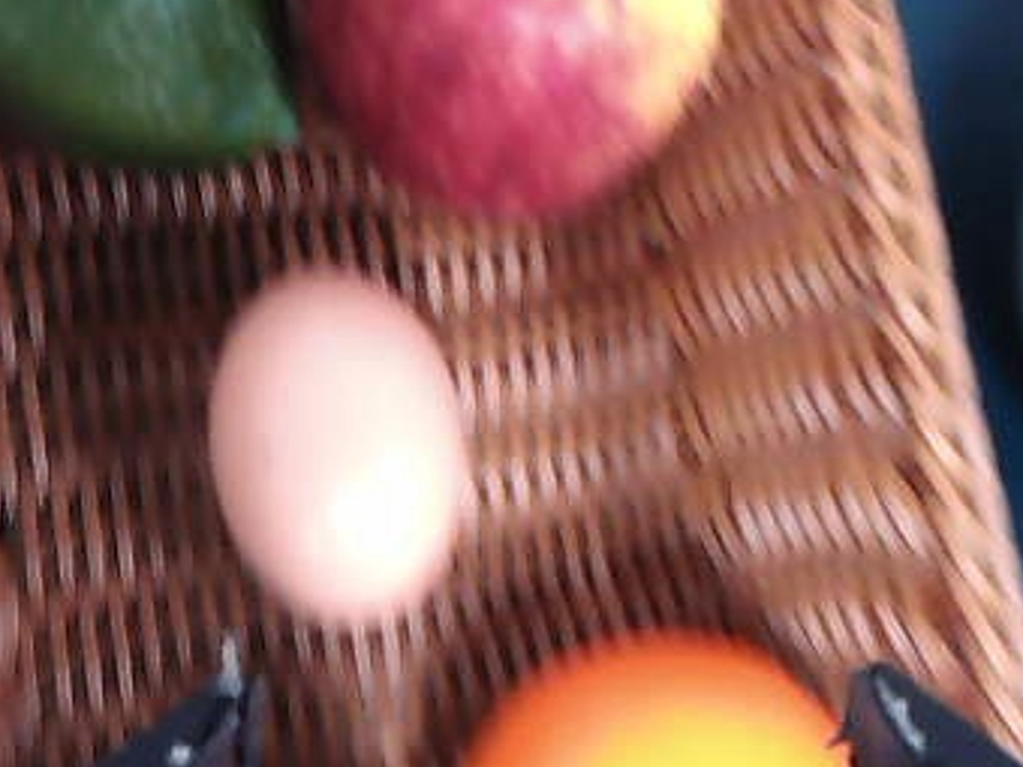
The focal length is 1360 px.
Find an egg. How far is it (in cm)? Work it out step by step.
Pixel: (338, 458)
Edge pixels: (301, 271), (372, 625)
Span in pixels = √((372 - 301)² + (625 - 271)²) = 361 px
True span ≈ 6.2 cm
Depth = focal length · true span / span in pixels = 1360 · 6.2 / 361 = 23.4 cm
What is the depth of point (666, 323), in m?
0.279
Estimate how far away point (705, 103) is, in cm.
26.9
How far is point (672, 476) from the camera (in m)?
0.278
